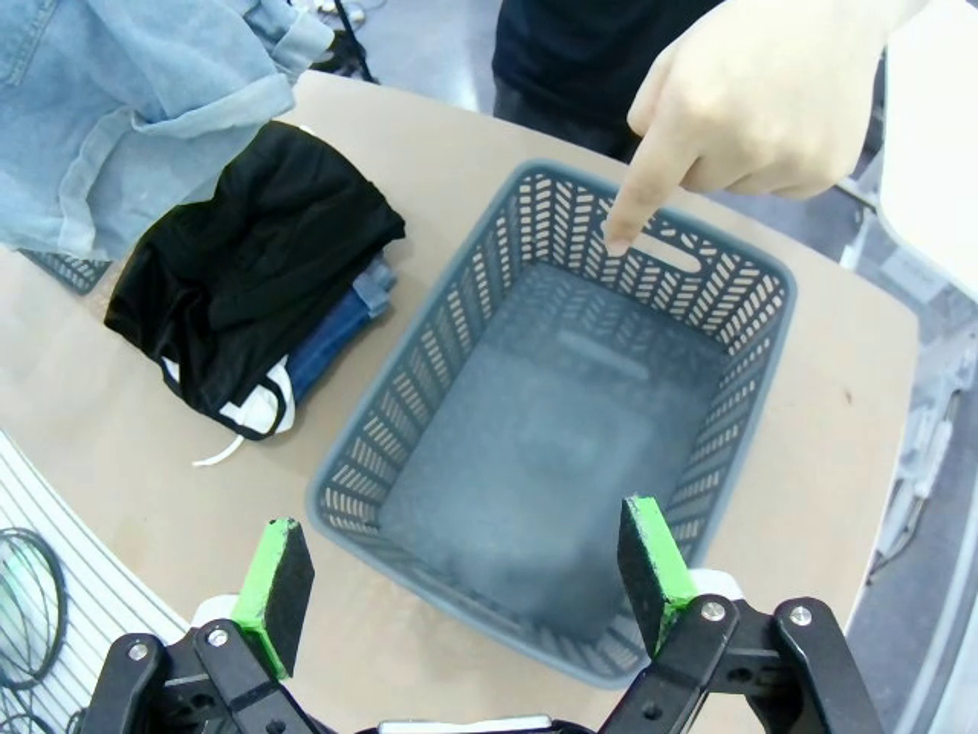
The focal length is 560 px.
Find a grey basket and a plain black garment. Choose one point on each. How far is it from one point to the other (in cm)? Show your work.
Grey basket: at (566, 378), depth: about 46.0 cm
Plain black garment: at (229, 282), depth: about 43.2 cm
Offset across the image: about 29.5 cm
Depth offset = 46.0 - 43.2 = 2.8 cm
Distance = sqrt(offset across the image^2 + depth offset^2) = sqrt(29.5^2 + 2.8^2) = 29.6 cm
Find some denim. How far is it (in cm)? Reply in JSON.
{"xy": [364, 302], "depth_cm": 46.1}
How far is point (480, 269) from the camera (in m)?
0.41
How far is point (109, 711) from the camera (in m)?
0.06
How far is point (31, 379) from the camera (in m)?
0.49
